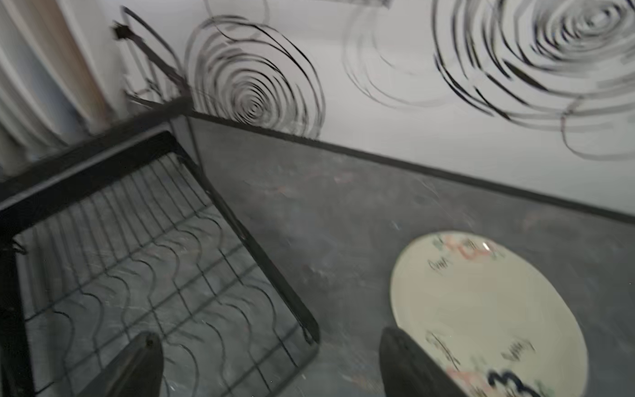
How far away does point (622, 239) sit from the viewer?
499 millimetres

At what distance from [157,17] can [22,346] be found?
558mm

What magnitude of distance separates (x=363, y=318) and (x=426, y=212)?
0.19 metres

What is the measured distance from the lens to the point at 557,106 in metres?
0.46

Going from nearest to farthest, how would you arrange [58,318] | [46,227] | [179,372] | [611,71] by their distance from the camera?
[179,372] → [58,318] → [611,71] → [46,227]

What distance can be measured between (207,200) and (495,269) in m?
0.42

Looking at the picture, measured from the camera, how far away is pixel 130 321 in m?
0.37

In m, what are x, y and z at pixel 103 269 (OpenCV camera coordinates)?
(-0.315, 0.098, 0.412)

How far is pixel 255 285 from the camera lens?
417 millimetres

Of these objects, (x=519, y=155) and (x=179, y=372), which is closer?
(x=179, y=372)

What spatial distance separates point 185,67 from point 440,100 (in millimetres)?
510

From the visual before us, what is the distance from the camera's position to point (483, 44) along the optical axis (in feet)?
1.42

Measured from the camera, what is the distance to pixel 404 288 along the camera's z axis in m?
0.42

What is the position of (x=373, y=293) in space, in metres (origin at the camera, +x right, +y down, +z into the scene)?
(0.068, 0.114, 0.427)

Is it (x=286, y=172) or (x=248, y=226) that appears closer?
(x=248, y=226)

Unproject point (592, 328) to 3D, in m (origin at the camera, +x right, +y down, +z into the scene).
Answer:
(0.309, 0.136, 0.421)

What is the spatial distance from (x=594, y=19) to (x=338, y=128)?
354mm

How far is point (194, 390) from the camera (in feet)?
1.12

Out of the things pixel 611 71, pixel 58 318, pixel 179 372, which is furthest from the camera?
pixel 611 71

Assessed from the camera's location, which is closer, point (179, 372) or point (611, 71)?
point (179, 372)

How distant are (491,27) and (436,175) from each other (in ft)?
0.78

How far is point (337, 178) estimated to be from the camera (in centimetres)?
54.1

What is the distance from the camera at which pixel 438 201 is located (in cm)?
52.1
